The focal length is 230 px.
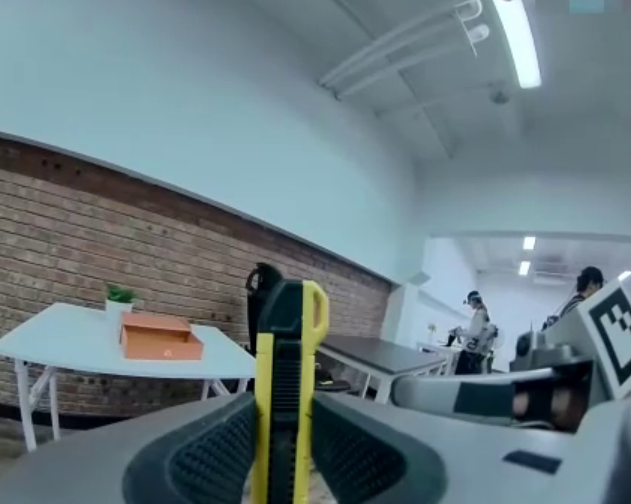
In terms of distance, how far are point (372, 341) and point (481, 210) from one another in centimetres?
194.6

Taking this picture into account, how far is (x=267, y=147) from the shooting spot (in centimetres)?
143.9

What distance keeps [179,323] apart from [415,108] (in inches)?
110.15

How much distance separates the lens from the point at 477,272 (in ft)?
18.545

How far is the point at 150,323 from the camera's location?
0.625 m

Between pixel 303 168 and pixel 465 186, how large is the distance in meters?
2.165

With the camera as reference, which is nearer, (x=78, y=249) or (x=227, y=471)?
(x=227, y=471)

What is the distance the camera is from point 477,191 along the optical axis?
2.474m

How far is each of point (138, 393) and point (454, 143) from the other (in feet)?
13.815

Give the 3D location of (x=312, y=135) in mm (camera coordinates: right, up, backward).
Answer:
(-8, 926, -1734)

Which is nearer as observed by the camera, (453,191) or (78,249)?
(78,249)

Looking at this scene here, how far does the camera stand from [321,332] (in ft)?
0.351

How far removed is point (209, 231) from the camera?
1285 mm

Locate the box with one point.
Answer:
(159, 338)

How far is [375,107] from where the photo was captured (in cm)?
238.3

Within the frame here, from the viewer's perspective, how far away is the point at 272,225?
1472mm

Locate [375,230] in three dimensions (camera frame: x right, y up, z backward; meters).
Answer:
(0.615, 0.227, -2.330)

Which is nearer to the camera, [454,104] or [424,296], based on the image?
[454,104]
